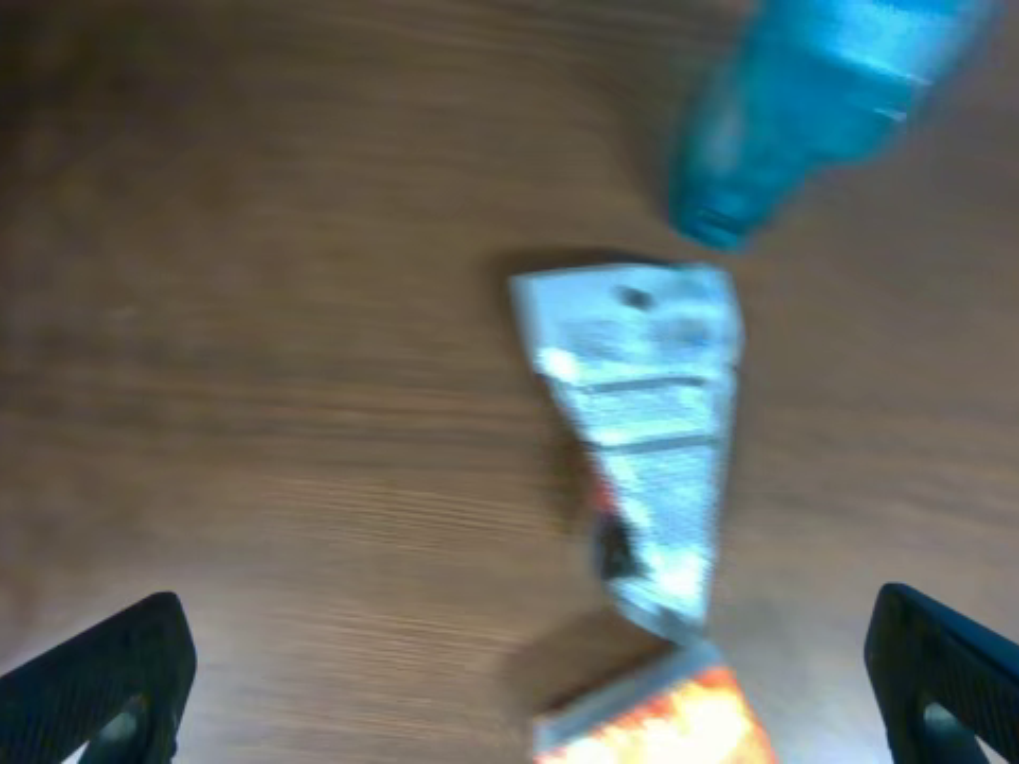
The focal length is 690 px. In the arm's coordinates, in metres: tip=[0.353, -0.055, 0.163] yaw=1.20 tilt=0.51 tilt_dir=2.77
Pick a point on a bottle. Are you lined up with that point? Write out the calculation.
Bottle: at (814, 94)
Going straight down, the gripper lands at: (530, 494)
Gap right in the image ≈ 0.059 m
Gap up in the image ≈ 0.098 m
Image right, in the arm's axes = (cos(yaw), sin(yaw)) = (cos(1.20), sin(1.20)) = (0.362, 0.932)
Image up, in the arm's axes = (-sin(yaw), cos(yaw)) = (-0.932, 0.362)
Move = gap right × image right + gap up × image up = 0.059 × (0.362, 0.932) + 0.098 × (-0.932, 0.362) = (-0.070, 0.090) m
Goal = tip + move = (0.353, -0.055) + (-0.070, 0.090) = (0.283, 0.035) m
Length of the move = √((-0.070)² + 0.090²) = 0.114 m
Lined up (within 0.02 m)? 0.114 ≥ 0.02, so no
